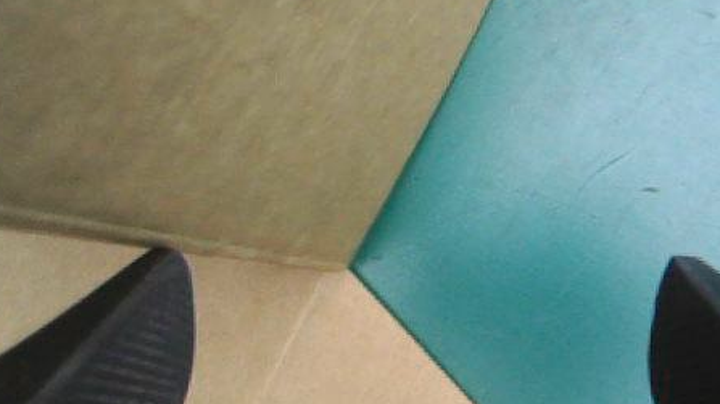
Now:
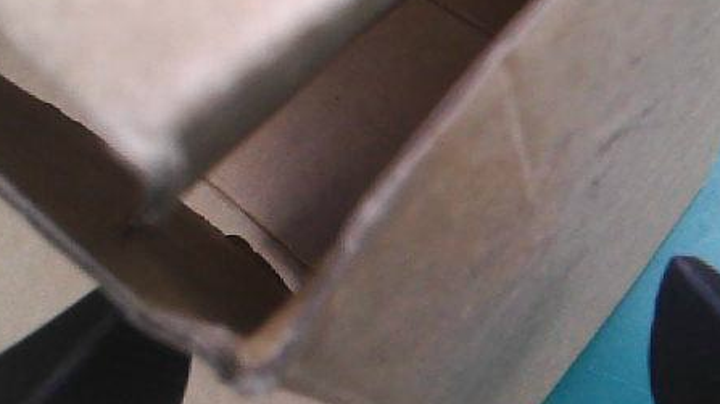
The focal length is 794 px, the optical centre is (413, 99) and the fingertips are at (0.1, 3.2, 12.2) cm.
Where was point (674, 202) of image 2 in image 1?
[451, 12]
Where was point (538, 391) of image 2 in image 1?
[364, 202]
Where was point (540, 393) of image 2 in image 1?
[368, 204]
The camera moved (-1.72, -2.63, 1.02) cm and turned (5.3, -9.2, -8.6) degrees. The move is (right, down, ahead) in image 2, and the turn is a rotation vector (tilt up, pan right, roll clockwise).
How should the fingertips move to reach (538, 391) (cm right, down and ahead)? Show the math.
In image 1: (364, 202)
Lens distortion: small
Corrected for the turn = (364, 202) rotated by (-5.3, 9.2, 8.6) degrees = (471, 279)
Disparity in y = 279 - 391 = -112 px
Pixels from centre = 279 - 99 = 180 px
Depth = (focal length * move down - pixels from centre * move ahead) / disparity = (794 * (-2.63) - 180 * 1.02) / (-112) = (-2088.22 - 183.6) / (-112) = -2271.82 / (-112) = 20.3 cm
Right of the camera = (x - centre x) * depth / focal length = (538 - 413) * 20.3 / 794 = 3.2 cm
Down from the camera = (y - centre y) * depth / focal length = (391 - 99) * 20.3 / 794 = 7.5 cm
Offset = (right, down, depth) - fingertips = (3.2, 7.5, 20.3) - (0.1, 3.2, 12.2) = (3.1, 4.3, 8.1) cm
Between the fingers? no
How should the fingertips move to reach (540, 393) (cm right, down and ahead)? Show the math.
In image 1: (368, 204)
Lens distortion: small
Corrected for the turn = (368, 204) rotated by (-5.3, 9.2, 8.6) degrees = (475, 282)
Disparity in y = 282 - 393 = -111 px
Pixels from centre = 282 - 99 = 183 px
Depth = (focal length * move down - pixels from centre * move ahead) / disparity = (794 * (-2.63) - 183 * 1.02) / (-111) = (-2088.22 - 186.66) / (-111) = -2274.88 / (-111) = 20.5 cm
Right of the camera = (x - centre x) * depth / focal length = (540 - 413) * 20.5 / 794 = 3.3 cm
Down from the camera = (y - centre y) * depth / focal length = (393 - 99) * 20.5 / 794 = 7.6 cm
Offset = (right, down, depth) - fingertips = (3.3, 7.6, 20.5) - (0.1, 3.2, 12.2) = (3.2, 4.4, 8.3) cm
Between the fingers? no
